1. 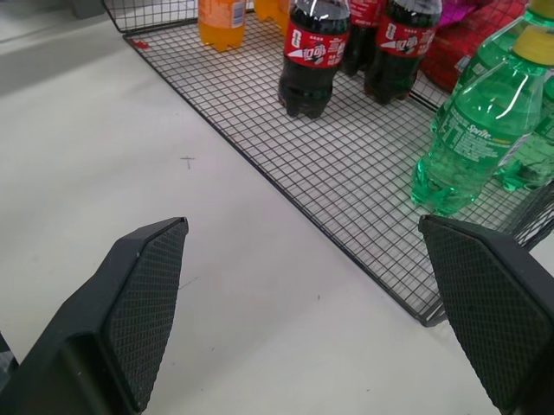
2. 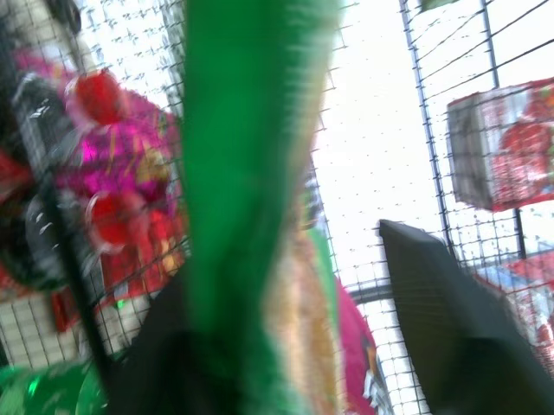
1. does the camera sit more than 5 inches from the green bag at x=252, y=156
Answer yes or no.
No.
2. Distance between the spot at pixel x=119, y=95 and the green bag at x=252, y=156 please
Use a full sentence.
In the real scene, the spot at pixel x=119, y=95 and the green bag at x=252, y=156 are separated by 7.3 inches, point to point.
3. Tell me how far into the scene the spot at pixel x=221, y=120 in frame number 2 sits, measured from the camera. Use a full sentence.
Seen from the camera, the spot at pixel x=221, y=120 in frame number 2 lies at a depth of 2.1 inches.
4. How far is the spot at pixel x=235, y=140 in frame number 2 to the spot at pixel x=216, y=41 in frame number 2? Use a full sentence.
The segment joining the spot at pixel x=235, y=140 in frame number 2 and the spot at pixel x=216, y=41 in frame number 2 has a length of 0.6 inches.
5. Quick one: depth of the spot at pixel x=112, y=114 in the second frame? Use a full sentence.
The distance from the camera to the spot at pixel x=112, y=114 in the second frame is 7.9 inches.
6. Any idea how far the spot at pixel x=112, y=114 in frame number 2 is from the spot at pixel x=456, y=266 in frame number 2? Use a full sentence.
In the real scene, the spot at pixel x=112, y=114 in frame number 2 and the spot at pixel x=456, y=266 in frame number 2 are separated by 7.8 inches, point to point.
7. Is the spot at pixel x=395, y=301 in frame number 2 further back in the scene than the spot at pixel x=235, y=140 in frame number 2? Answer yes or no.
Yes.
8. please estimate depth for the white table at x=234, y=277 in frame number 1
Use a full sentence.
The camera sees the white table at x=234, y=277 in frame number 1 at a depth of 10.1 inches.
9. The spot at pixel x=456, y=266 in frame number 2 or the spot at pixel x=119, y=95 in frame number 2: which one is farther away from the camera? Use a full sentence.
Of the spot at pixel x=456, y=266 in frame number 2 and the spot at pixel x=119, y=95 in frame number 2, the more remote from the camera is the spot at pixel x=119, y=95 in frame number 2.
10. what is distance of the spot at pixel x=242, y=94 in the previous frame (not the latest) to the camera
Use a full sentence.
From where the picture was taken, the spot at pixel x=242, y=94 in the previous frame (not the latest) is about 15.9 inches away.
